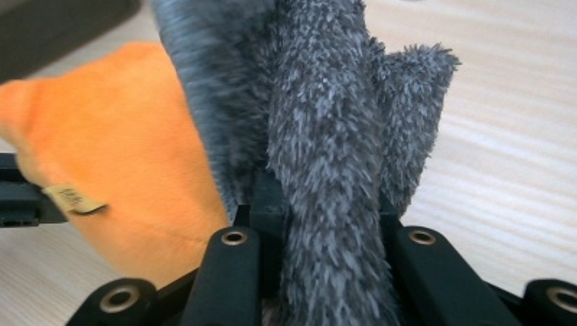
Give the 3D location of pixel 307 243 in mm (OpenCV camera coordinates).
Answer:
(4, 18, 68)

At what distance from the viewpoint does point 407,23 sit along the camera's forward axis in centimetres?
26.7

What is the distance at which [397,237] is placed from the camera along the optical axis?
7.3cm

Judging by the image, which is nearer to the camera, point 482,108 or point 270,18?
point 270,18

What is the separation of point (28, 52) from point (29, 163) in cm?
25.4

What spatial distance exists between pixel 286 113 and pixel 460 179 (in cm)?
16.3

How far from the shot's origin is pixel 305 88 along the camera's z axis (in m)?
0.082

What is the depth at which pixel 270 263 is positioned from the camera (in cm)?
7.6

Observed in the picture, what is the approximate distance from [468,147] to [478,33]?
0.356ft

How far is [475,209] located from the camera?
192 millimetres

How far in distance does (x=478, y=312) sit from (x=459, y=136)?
191 millimetres

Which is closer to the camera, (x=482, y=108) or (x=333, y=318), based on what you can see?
(x=333, y=318)

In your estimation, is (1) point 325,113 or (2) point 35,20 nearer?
(1) point 325,113

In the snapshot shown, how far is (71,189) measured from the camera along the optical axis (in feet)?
0.393

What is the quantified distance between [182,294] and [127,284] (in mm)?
12

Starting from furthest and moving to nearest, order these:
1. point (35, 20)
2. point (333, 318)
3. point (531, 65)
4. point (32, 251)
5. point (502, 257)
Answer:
point (35, 20) > point (531, 65) > point (32, 251) > point (502, 257) > point (333, 318)

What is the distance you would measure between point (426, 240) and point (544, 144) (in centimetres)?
19.2

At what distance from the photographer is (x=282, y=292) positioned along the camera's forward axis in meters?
0.072

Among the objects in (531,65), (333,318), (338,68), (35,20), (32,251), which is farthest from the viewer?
(35,20)

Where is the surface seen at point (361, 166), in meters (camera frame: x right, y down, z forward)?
(0.017, 0.001, 0.073)

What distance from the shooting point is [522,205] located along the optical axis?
7.48 inches

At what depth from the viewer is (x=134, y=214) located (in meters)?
0.126

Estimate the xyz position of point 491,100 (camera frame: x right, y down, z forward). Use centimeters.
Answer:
(14.4, -4.5, 22.6)
